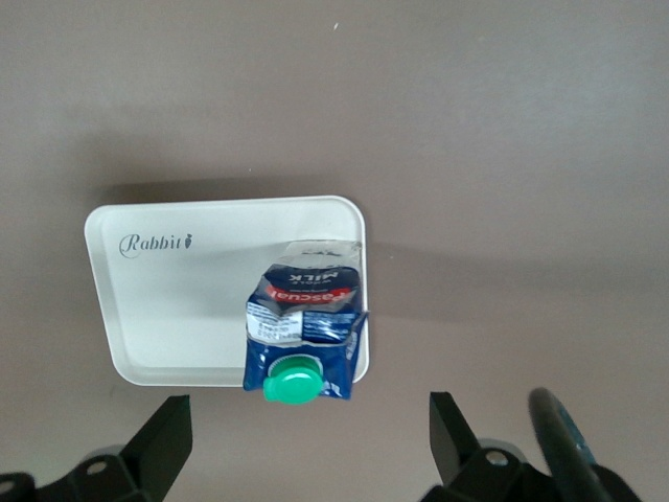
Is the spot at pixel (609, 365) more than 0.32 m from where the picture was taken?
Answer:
yes
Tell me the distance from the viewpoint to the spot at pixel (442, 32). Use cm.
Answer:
36.8 cm
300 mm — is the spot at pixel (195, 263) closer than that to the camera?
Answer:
no
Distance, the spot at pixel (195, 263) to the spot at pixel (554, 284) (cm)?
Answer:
38.4 cm
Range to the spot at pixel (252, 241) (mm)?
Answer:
430 mm
